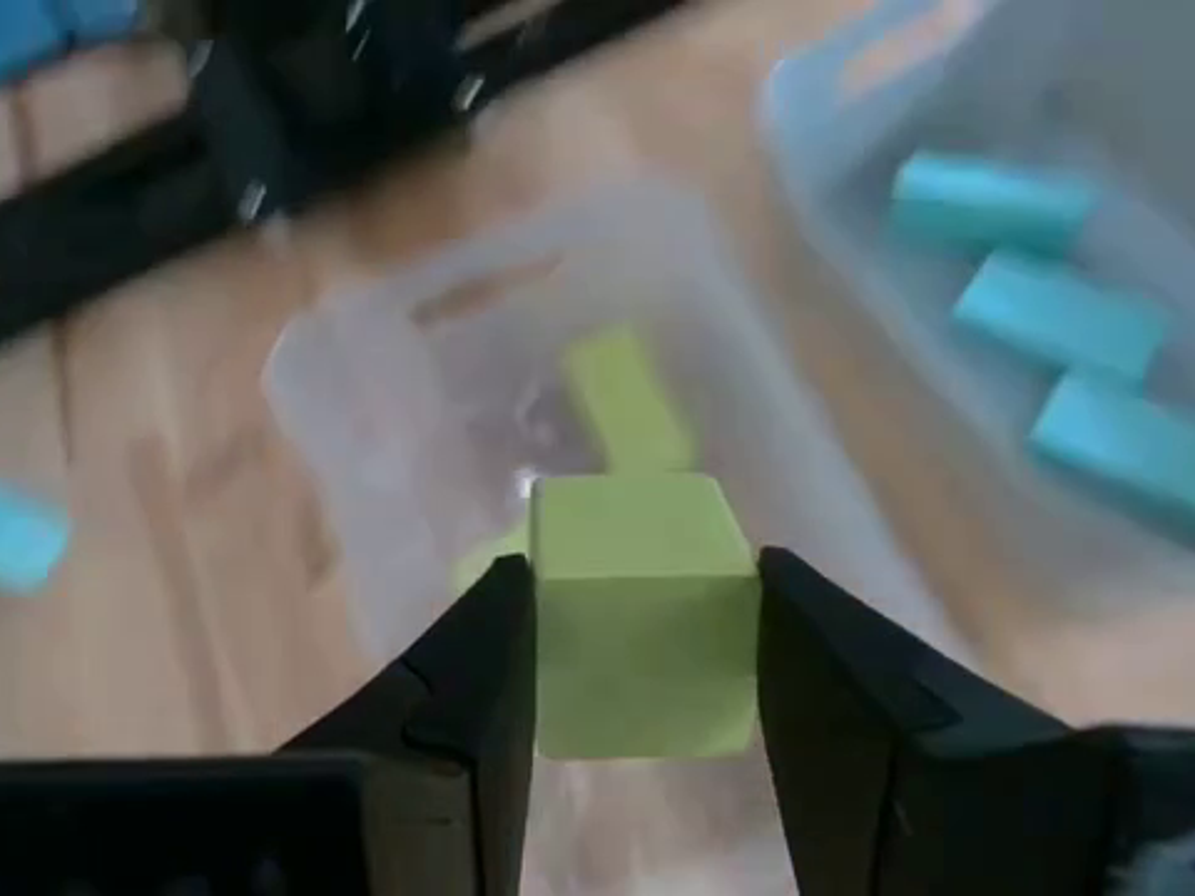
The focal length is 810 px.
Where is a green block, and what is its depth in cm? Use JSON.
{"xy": [648, 586], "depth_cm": 9.8}
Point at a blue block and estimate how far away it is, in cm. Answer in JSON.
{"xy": [1, 543], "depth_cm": 31.1}
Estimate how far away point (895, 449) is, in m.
0.28
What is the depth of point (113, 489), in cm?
34.2
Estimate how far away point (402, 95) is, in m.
0.36
